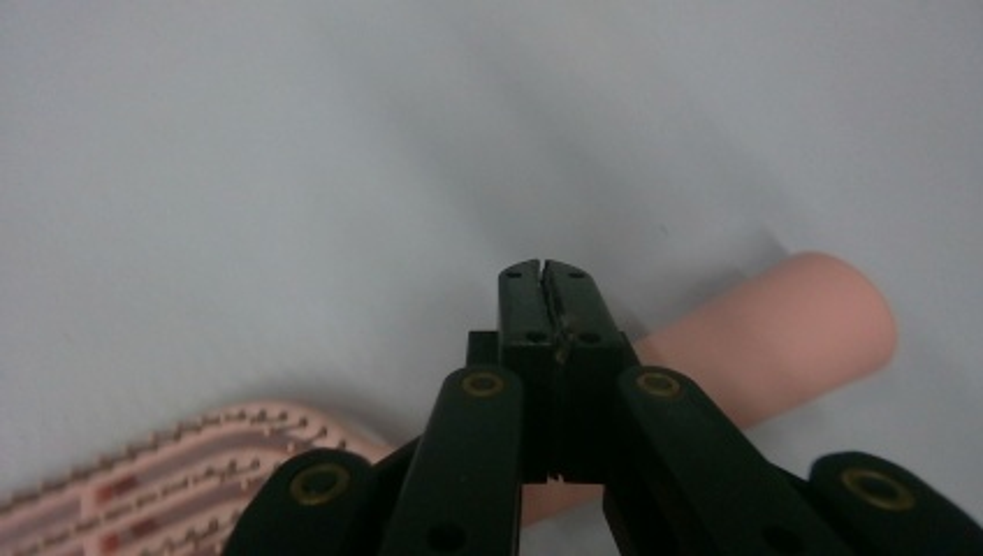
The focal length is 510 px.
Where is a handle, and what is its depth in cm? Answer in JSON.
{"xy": [766, 337], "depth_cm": 11.5}
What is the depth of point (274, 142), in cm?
12.6
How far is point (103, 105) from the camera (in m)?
0.124
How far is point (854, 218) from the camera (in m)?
0.134
